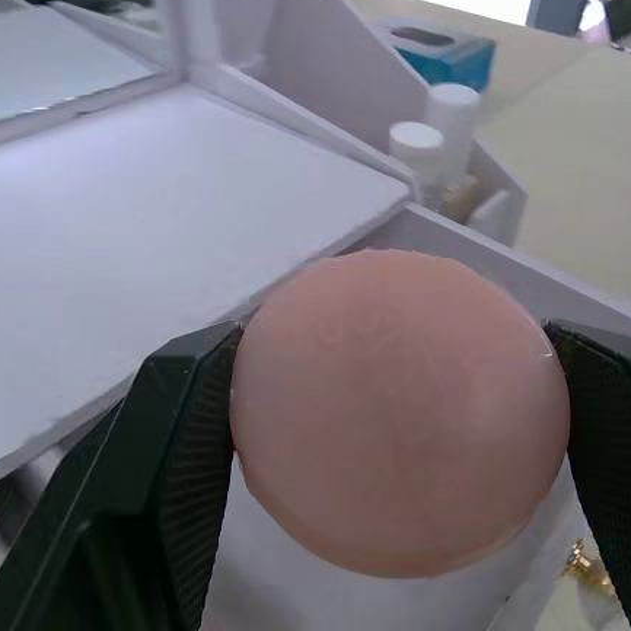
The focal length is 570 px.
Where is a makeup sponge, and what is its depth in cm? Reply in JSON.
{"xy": [398, 416], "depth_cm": 8.3}
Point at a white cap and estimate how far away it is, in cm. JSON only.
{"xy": [416, 142], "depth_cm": 24.7}
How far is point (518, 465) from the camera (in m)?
0.081
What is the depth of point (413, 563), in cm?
7.8
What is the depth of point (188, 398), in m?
0.072
